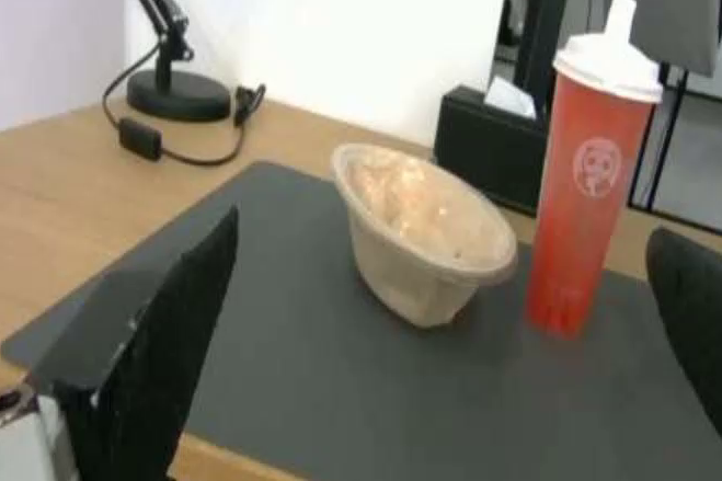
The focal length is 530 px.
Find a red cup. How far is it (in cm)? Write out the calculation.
Position in the image: (606, 94)
Edges: (546, 161), (632, 171)
Span in the image = sqrt((632 - 546)^2 + (171 - 161)^2) = 87 px
Actual span ≈ 6.9 cm
Depth = focal length * actual span / span in the image = 530 * 6.9 / 87 = 42.0 cm
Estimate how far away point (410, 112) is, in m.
0.919
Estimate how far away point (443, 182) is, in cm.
54.3
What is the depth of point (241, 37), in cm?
95.1
